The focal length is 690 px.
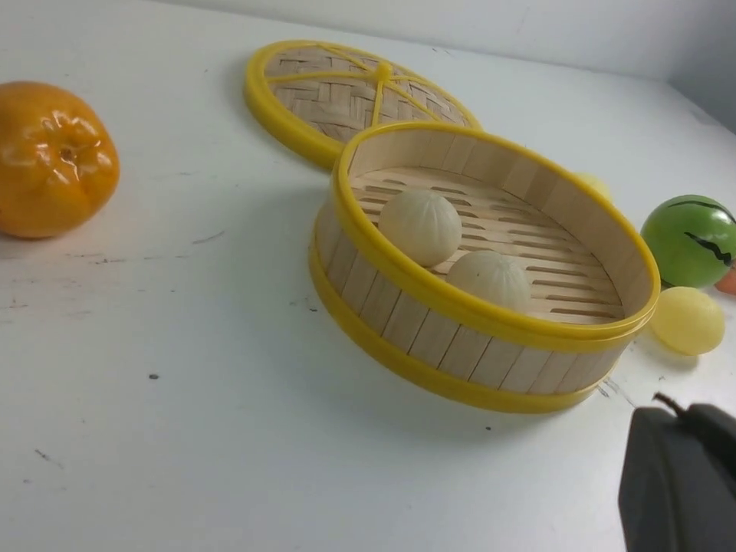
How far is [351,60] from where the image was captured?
0.645 m

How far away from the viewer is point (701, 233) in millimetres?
525

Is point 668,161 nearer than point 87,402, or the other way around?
point 87,402

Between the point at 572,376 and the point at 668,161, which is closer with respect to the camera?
the point at 572,376

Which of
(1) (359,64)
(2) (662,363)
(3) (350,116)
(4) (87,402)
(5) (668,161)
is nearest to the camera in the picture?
(4) (87,402)

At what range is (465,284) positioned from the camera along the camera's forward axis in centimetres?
38.8

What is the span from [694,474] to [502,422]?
304 millimetres

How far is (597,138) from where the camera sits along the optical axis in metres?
0.799

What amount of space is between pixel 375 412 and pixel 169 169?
0.228m

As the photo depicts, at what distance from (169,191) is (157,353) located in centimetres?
14.3

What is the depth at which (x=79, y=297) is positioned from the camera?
0.364 metres

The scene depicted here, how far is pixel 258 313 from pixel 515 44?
0.659m

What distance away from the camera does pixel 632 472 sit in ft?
0.359

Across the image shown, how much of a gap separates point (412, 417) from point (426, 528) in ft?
0.216

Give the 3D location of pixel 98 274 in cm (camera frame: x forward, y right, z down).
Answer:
(38.1, -14.4, -0.1)

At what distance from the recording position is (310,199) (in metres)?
0.503

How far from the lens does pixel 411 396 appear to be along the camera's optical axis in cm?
38.3

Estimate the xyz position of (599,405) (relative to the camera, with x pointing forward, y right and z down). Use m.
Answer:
(0.426, 0.145, 0.081)

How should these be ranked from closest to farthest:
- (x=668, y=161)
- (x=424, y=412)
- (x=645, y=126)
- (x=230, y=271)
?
(x=424, y=412) < (x=230, y=271) < (x=668, y=161) < (x=645, y=126)

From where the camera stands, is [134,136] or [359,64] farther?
[359,64]

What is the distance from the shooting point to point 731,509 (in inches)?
3.34

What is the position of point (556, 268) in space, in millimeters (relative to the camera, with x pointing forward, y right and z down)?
(483, 133, -5)

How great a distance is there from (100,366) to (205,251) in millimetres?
108
